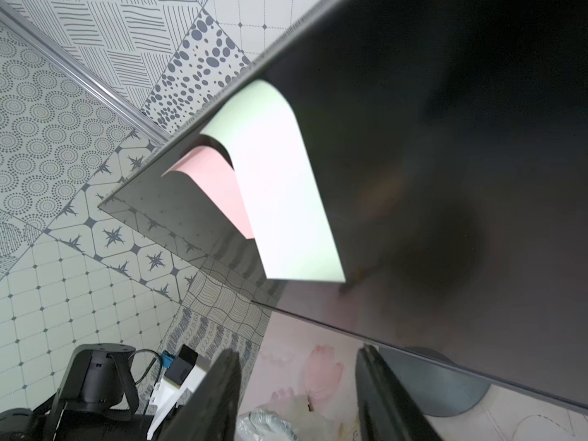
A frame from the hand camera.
**Question:** Does the pink sticky note appear on the right-hand side relative to the gripper? (yes/no)
**Answer:** No.

**Question:** Along the approach axis only, how far from the fingertips to the pink sticky note?
**Answer:** 8.4 centimeters.

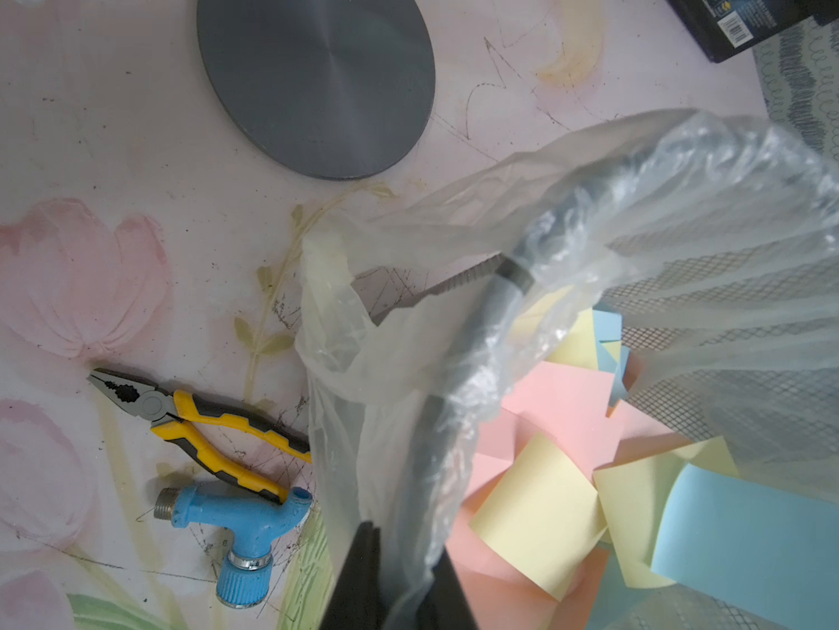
**Question:** Does the yellow sticky note at <539, 520> appear on the right-hand side relative to the gripper? (yes/no)
**Answer:** Yes.

**Question:** Along the approach axis only, how far from the fingertips to the yellow sticky note at <539, 520>?
**Answer:** 7.3 centimeters.

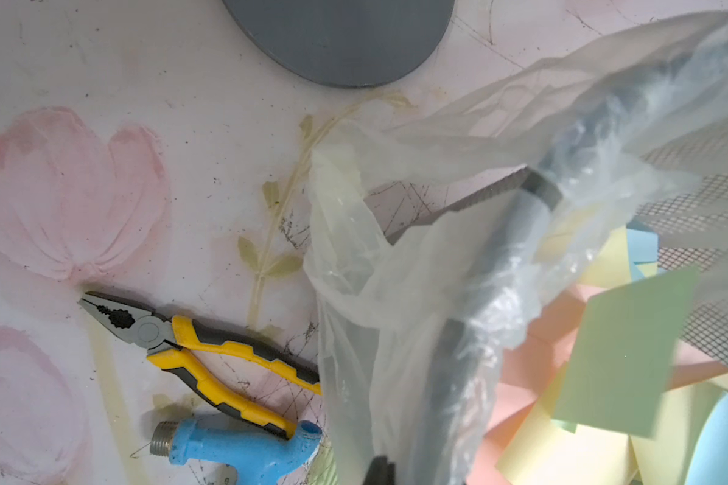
**Question:** Does the yellow sticky note at <572, 473> appear on the right-hand side relative to the gripper? (yes/no)
**Answer:** Yes.

**Question:** Along the approach axis only, how far from the fingertips to the yellow sticky note at <572, 473>?
**Answer:** 7.2 centimeters.

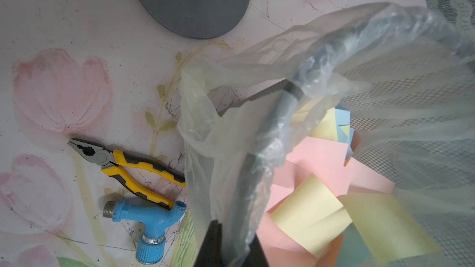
**Question:** Does the yellow sticky note at <394, 236> appear on the right-hand side relative to the gripper? (yes/no)
**Answer:** Yes.

**Question:** Along the approach axis only, how far from the fingertips to the blue plastic tap?
**Answer:** 13.5 centimeters.

